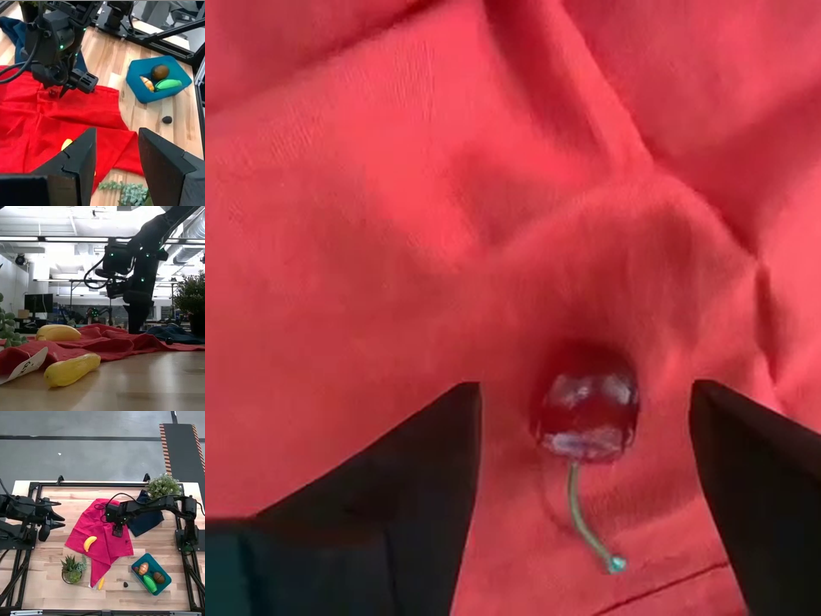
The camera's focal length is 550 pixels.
How far is the small red cherry located at column 585, row 411 from my fingertips?
Answer: 0.008 m
